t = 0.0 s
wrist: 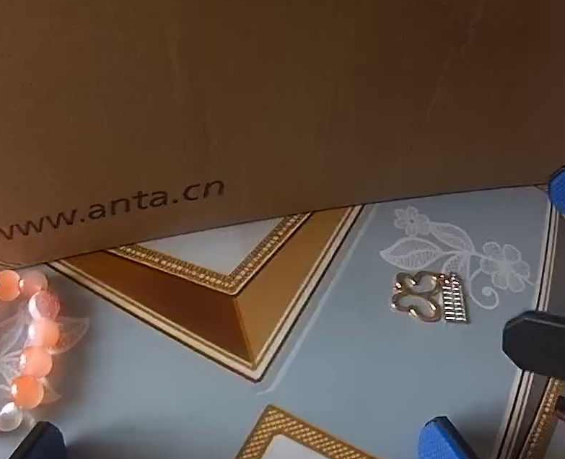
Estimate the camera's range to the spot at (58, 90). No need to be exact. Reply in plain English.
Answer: It's about 88 mm away.
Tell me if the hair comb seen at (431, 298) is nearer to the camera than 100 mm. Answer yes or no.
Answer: no
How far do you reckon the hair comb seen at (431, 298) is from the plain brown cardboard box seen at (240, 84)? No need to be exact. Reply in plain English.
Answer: ~89 mm
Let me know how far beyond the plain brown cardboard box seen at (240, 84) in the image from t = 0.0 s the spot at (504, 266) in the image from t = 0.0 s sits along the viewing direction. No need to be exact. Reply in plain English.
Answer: 46 mm, approximately.
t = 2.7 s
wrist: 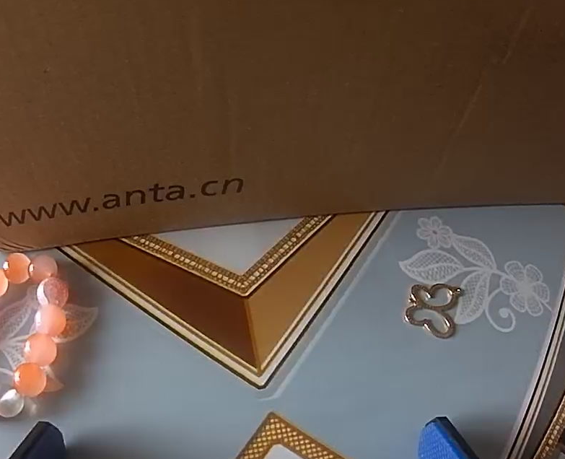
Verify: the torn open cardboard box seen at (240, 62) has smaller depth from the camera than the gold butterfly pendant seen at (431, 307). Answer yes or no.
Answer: yes
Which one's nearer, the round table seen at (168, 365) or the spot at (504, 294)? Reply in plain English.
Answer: The round table seen at (168, 365) is in front.
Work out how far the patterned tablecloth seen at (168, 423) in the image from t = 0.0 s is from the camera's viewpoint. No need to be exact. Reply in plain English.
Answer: Maybe 108 mm.
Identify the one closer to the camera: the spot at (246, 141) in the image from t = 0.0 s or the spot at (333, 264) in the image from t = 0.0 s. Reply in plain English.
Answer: That would be the spot at (246, 141) in the image from t = 0.0 s.
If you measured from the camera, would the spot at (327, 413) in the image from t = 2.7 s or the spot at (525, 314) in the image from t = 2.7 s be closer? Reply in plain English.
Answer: The spot at (327, 413) in the image from t = 2.7 s is nearer the lens.
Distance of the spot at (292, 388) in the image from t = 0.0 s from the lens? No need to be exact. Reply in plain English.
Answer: It's 117 mm away.
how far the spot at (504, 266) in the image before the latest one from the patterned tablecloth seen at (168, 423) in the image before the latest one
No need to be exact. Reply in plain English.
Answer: That's roughly 127 mm.
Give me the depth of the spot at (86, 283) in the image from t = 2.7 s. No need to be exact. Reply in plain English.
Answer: I'd estimate 129 mm.
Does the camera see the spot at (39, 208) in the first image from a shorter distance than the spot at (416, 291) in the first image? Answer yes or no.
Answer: yes
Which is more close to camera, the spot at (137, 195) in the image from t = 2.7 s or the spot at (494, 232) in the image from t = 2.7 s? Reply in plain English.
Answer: Looks like the spot at (137, 195) in the image from t = 2.7 s.
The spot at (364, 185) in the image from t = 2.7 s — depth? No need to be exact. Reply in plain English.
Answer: Around 138 mm.
